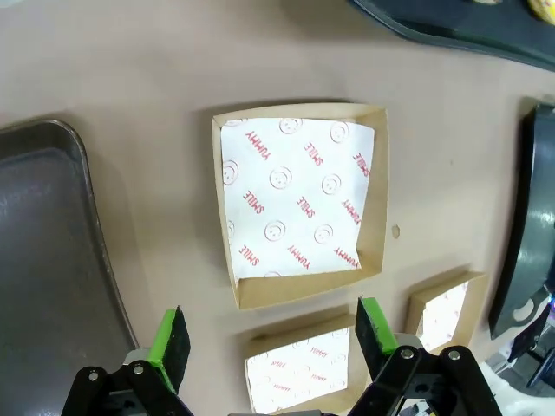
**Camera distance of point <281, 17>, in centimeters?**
Estimated at 20.7 cm.

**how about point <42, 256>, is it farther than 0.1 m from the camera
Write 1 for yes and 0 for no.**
1

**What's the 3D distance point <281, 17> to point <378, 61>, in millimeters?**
Around 92 mm, point to point.

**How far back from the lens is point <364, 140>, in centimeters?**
Point <364, 140> sits about 24.8 cm away.

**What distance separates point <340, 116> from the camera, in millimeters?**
About 239 mm from the camera.

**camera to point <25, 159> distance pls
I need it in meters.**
Looks like 0.175 m.

